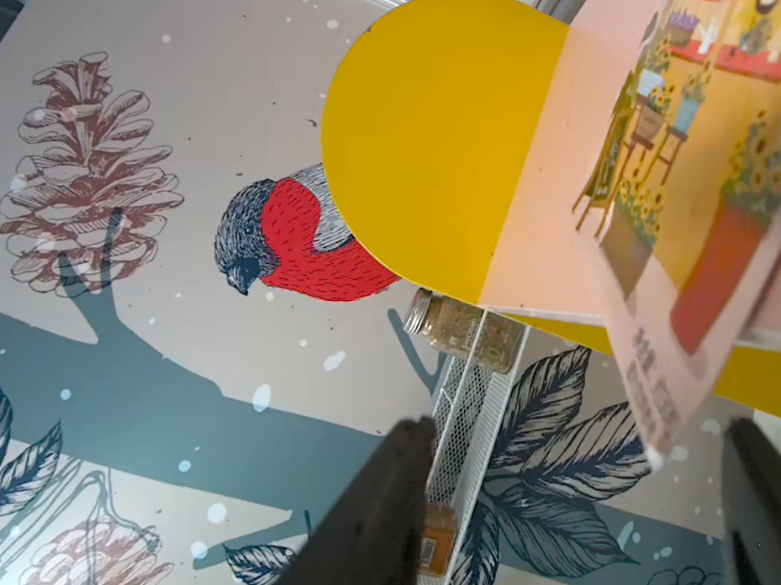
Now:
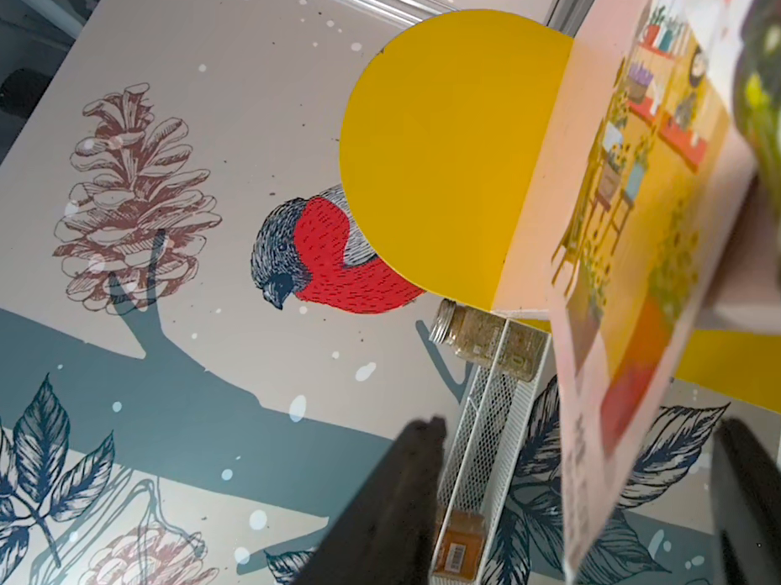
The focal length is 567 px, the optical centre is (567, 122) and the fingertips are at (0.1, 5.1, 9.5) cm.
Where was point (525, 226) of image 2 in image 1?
[516, 216]
